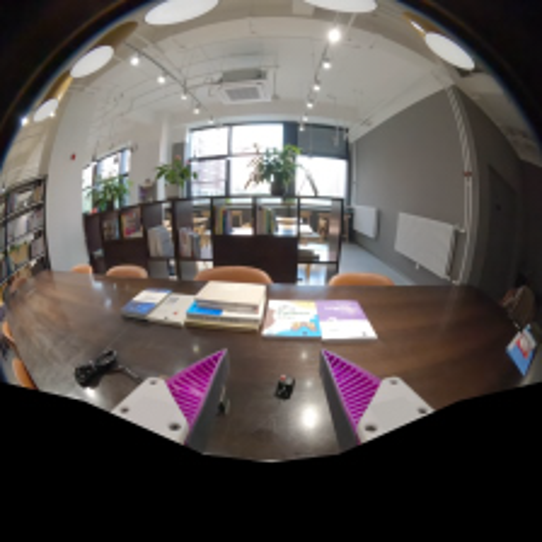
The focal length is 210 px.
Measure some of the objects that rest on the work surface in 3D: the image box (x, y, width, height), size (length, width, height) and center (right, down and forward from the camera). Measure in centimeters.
1. small black object: [276, 375, 19, 24], [3.9, 3.2, 3.9], [3.2, 28.2, 45.5] cm

